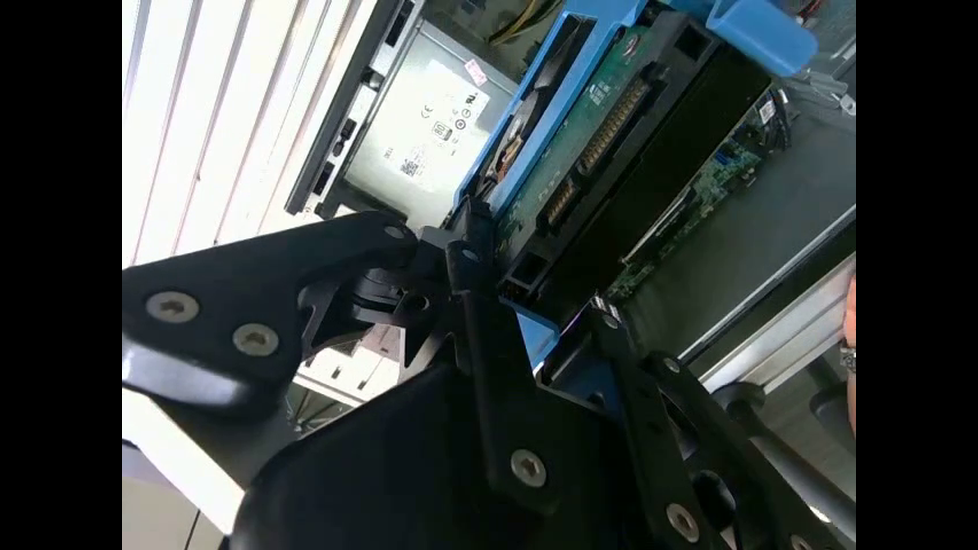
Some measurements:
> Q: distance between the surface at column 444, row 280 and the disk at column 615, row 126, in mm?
56 millimeters
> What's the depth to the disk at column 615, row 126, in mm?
106 millimeters
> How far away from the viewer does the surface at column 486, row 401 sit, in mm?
72 millimeters
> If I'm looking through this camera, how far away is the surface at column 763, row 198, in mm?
419 millimeters
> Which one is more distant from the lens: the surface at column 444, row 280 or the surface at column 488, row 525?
The surface at column 444, row 280
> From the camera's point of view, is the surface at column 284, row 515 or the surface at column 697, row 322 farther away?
The surface at column 697, row 322
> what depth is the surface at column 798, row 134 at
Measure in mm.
423 millimeters
